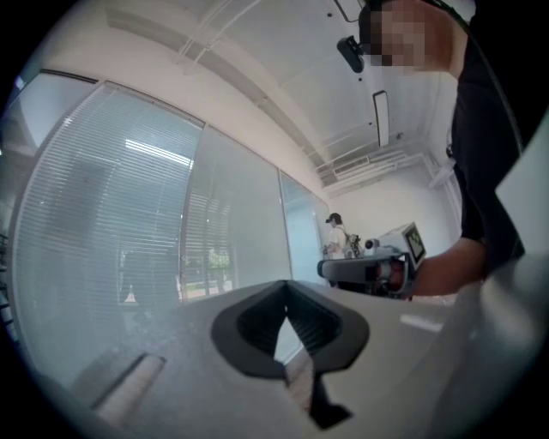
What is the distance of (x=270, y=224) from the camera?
48.29 inches

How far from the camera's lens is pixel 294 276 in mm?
1252

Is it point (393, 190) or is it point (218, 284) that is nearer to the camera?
point (218, 284)

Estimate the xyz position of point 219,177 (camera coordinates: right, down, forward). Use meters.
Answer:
(-0.444, -0.299, 0.934)

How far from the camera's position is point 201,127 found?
0.91 metres

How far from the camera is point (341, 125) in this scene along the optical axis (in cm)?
206.7

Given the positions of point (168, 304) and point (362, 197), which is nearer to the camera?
point (168, 304)

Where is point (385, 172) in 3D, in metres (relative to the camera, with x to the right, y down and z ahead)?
(2.550, -1.025, 2.424)

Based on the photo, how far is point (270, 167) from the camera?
1530mm

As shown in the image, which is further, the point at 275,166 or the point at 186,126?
the point at 275,166

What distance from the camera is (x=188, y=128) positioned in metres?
0.81

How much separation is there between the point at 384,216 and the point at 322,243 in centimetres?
179.4

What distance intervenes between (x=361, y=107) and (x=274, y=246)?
2.78 metres

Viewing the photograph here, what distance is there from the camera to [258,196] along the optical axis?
1214 mm

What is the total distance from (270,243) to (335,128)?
2525mm

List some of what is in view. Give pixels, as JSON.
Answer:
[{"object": "blinds", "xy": [112, 224]}]

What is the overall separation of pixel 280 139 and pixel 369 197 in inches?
96.04

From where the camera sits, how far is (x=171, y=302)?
478mm
